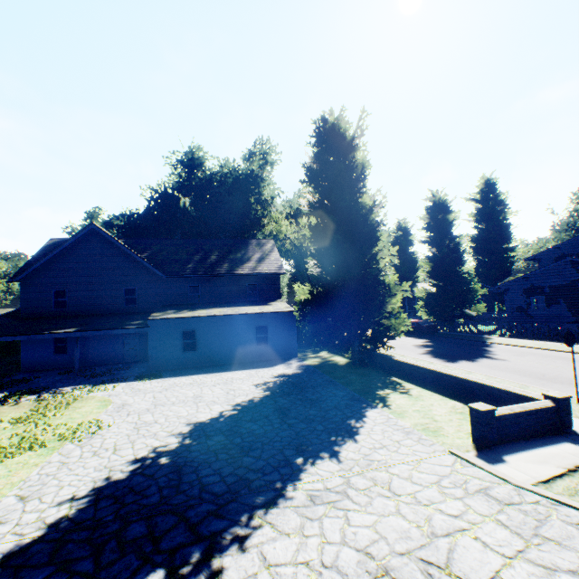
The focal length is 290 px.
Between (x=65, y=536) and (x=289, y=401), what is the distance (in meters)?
7.61

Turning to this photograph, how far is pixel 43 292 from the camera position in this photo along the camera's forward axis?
22.4 metres

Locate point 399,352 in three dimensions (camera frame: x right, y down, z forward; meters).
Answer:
(8.06, 4.61, 21.22)

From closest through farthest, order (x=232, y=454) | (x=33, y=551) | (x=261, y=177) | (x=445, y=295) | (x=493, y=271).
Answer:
(x=33, y=551)
(x=232, y=454)
(x=445, y=295)
(x=261, y=177)
(x=493, y=271)

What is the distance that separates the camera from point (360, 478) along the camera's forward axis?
20.3 ft

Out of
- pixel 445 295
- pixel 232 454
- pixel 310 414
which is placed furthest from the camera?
pixel 445 295

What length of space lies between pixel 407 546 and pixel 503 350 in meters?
20.0

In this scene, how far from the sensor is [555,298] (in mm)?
25562

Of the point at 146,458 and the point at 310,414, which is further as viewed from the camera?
the point at 310,414

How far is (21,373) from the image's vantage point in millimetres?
21000

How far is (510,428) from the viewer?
734 cm

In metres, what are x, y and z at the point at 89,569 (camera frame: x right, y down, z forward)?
(-2.95, 4.12, 4.26)

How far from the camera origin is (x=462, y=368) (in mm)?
15352

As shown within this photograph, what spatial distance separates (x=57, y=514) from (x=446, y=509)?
7244 mm

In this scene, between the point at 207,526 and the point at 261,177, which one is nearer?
the point at 207,526

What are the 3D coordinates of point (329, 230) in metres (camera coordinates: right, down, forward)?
(2.39, -3.51, 17.17)

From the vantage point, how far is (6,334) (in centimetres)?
1758

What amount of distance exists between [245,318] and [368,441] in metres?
14.2

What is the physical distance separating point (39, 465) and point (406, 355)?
1832 centimetres

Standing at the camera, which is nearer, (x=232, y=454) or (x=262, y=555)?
(x=262, y=555)

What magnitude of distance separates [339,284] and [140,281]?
653 inches

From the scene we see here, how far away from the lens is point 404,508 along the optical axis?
5137 mm

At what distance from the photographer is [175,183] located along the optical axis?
148ft
